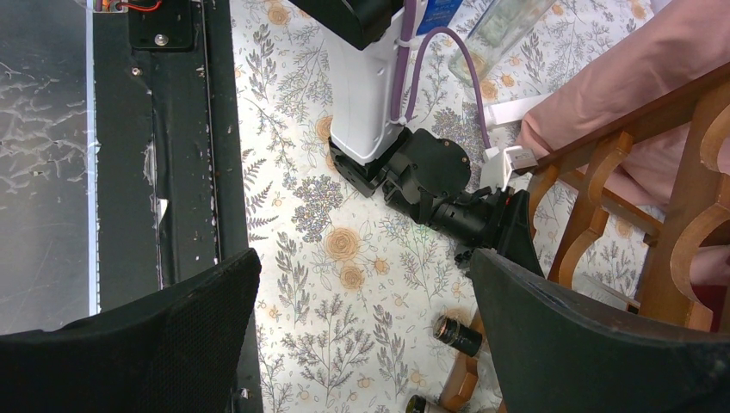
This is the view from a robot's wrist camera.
From the fingertips, how far forward (along the gripper axis) is the bottle near <454, 335>, in mm?
Answer: about 77 mm
Tell me whether the bottle near <454, 335> sits left of the fingers. True or false?
Answer: false
